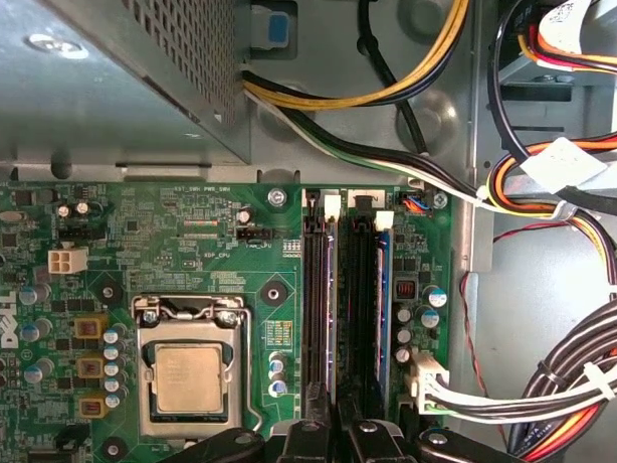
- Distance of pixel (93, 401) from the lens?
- 17.4 cm
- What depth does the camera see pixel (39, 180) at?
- 18.4 cm
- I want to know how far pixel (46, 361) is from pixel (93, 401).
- 3.0 cm
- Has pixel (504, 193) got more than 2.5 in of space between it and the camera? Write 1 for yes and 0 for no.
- 1
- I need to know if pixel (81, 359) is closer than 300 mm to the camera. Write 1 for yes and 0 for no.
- 1
